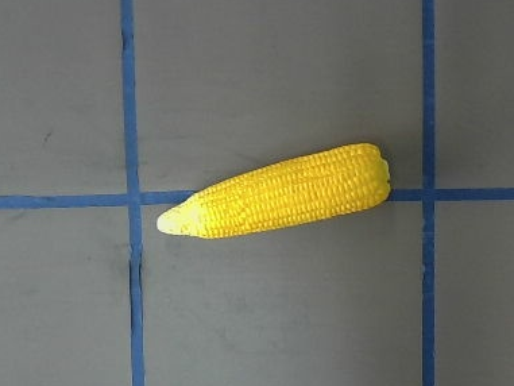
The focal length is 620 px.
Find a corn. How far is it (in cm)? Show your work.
Location: (343, 180)
Opposite edges: (157, 225), (387, 169)
Apparent span = sqrt((387 - 157)^2 + (225 - 169)^2) = 237 px
Physical span ≈ 18.4 cm
Distance = focal length * physical span / apparent span = 620 * 18.4 / 237 = 48.1 cm
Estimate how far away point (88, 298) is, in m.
0.521
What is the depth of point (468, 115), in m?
0.501
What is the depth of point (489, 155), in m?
0.502
